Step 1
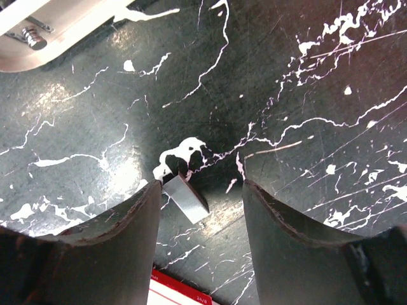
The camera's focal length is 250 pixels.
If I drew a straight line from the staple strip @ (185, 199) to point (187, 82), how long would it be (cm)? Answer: 6.8 cm.
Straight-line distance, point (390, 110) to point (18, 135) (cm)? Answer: 22.0 cm.
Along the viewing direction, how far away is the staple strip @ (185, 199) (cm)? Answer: 15.1 cm.
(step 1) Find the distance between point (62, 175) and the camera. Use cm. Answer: 14.7 cm.
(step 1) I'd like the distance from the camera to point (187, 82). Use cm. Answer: 13.8 cm.
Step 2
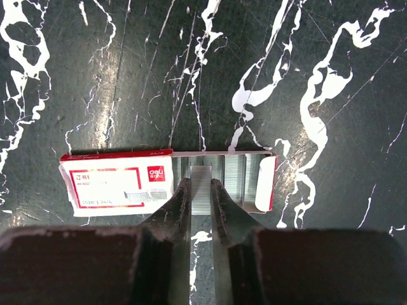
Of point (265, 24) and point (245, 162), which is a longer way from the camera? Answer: Point (245, 162).
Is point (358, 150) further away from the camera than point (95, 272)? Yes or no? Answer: Yes.
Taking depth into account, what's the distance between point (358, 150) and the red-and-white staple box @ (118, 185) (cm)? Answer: 15.2 cm.
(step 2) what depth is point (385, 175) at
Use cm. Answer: 16.2 cm.
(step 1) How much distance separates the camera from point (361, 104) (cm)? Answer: 14.8 cm.
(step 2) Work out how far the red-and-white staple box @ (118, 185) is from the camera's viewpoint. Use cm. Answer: 15.1 cm.
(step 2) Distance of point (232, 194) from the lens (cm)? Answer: 16.3 cm.
